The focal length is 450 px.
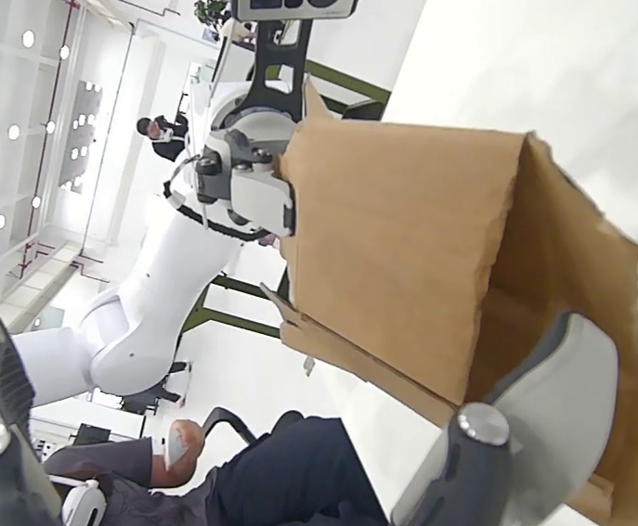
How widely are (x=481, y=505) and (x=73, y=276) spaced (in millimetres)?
7205

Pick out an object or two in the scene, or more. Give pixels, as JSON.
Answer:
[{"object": "carton", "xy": [394, 237]}]

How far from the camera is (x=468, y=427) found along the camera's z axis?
0.264ft

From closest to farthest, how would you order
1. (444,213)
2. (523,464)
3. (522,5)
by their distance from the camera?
1. (523,464)
2. (444,213)
3. (522,5)

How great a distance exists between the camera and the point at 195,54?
6234 millimetres

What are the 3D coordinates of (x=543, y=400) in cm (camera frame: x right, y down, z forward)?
(4.1, 2.6, 8.6)

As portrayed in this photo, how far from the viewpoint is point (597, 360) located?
0.288 ft

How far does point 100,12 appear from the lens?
6.041 meters

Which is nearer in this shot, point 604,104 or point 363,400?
point 604,104

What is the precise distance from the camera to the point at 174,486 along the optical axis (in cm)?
92.8

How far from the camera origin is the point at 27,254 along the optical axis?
20.593ft

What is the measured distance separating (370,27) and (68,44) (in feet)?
18.720

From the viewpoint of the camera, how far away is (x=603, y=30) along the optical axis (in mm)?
336

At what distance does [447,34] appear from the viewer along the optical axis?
1.843 feet

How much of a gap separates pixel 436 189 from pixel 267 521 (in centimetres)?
85.6

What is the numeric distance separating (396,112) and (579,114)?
333 mm

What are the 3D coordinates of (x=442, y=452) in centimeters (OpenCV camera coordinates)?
(2.1, 3.3, 7.9)

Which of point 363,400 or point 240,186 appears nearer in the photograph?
point 240,186
